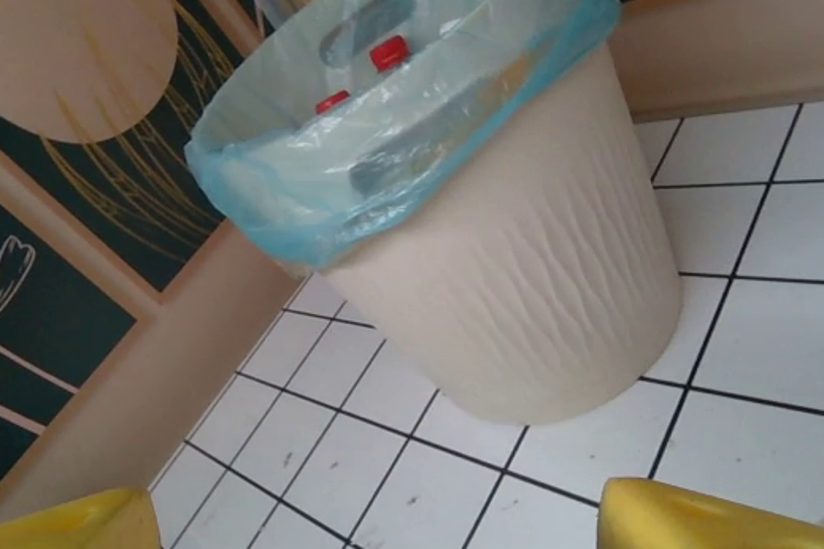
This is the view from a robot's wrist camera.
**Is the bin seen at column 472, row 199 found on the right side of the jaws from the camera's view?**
Yes

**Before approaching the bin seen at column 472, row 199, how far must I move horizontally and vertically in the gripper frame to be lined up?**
Right: 5.4cm, down: 3.1cm

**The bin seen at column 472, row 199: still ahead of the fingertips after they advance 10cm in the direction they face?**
Yes

